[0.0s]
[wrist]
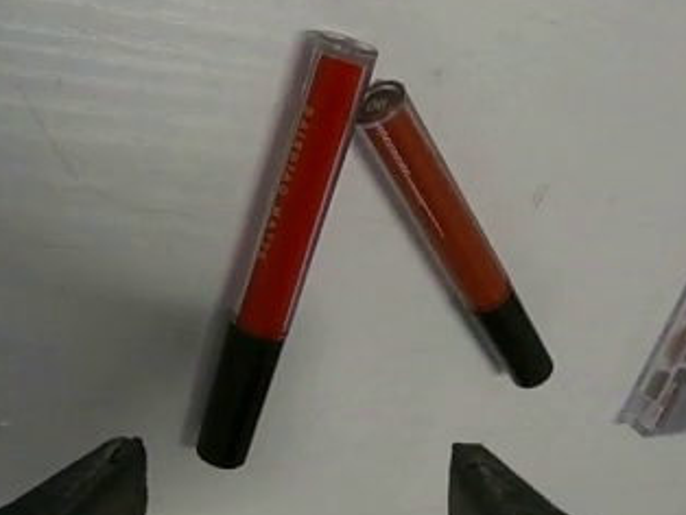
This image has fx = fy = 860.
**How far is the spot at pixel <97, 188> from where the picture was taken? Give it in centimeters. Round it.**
The depth of the spot at pixel <97, 188> is 17 centimetres.

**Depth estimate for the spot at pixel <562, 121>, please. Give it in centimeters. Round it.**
As far as I can tell, the spot at pixel <562, 121> is 22 centimetres from the camera.

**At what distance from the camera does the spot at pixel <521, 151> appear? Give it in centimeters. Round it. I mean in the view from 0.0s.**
The camera sees the spot at pixel <521, 151> at a depth of 22 centimetres.

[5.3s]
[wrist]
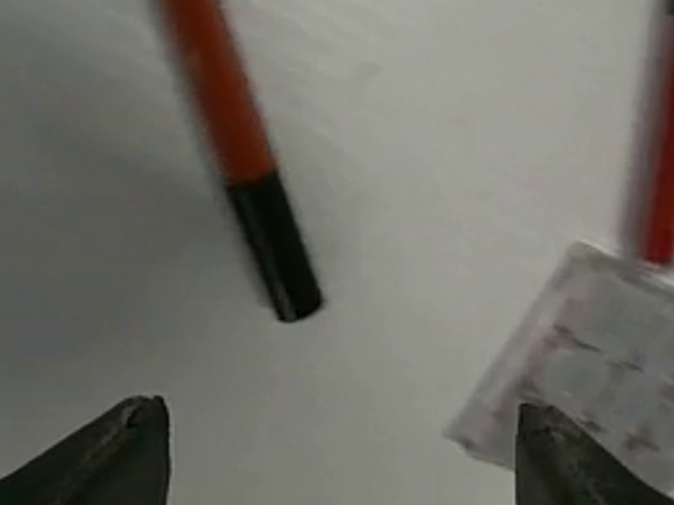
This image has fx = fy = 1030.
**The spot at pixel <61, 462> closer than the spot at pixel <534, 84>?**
yes

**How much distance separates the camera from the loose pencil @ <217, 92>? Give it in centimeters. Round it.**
The picture puts the loose pencil @ <217, 92> at a depth of 22 centimetres.

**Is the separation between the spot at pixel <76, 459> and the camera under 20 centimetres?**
yes

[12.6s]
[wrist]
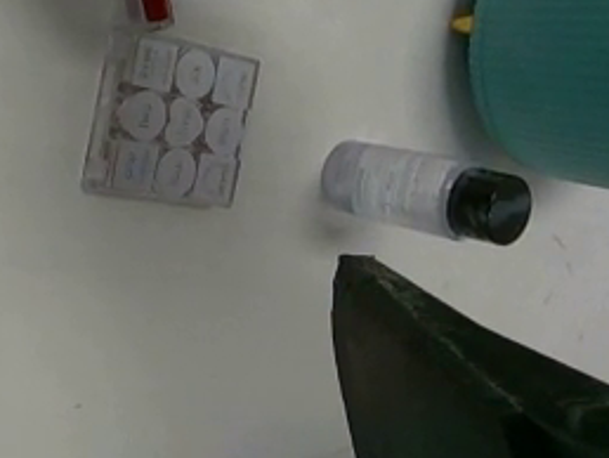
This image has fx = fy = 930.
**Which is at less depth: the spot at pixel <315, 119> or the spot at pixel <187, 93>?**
Between the spot at pixel <315, 119> and the spot at pixel <187, 93>, the one closer to the camera is the spot at pixel <187, 93>.

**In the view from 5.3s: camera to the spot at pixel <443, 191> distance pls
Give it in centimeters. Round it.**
The camera depth at the spot at pixel <443, 191> is 25 centimetres.

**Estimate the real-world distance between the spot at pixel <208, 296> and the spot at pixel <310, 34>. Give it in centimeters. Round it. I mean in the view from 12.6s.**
Straight-line distance, the spot at pixel <208, 296> to the spot at pixel <310, 34>: 13 centimetres.

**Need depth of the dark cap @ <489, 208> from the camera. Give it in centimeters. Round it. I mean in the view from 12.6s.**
The dark cap @ <489, 208> lies at roughly 39 centimetres from the camera.

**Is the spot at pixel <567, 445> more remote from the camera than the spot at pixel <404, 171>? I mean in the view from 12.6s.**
no

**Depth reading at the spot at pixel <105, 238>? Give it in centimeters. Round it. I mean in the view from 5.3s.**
Relative to the camera, the spot at pixel <105, 238> sits at a depth of 24 centimetres.

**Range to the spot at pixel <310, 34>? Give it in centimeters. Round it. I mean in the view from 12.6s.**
The estimated depth of the spot at pixel <310, 34> from the camera is 43 centimetres.

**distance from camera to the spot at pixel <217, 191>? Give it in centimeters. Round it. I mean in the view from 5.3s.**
The camera depth at the spot at pixel <217, 191> is 24 centimetres.

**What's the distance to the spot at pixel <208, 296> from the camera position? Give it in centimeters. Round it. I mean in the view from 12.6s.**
From where the picture was taken, the spot at pixel <208, 296> is about 42 centimetres away.

